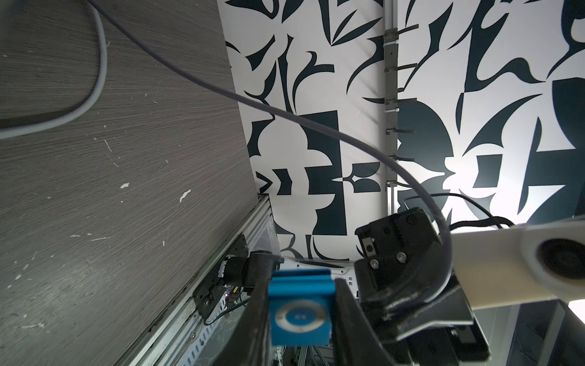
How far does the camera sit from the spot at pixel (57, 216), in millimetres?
235 mm.
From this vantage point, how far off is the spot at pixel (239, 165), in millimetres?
627 mm.
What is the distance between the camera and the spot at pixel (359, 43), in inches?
22.2 in.
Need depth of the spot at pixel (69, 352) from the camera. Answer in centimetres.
24.0 cm.
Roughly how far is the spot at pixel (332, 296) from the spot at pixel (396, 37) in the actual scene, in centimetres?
63.4 cm.
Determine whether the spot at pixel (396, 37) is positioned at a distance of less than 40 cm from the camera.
No.
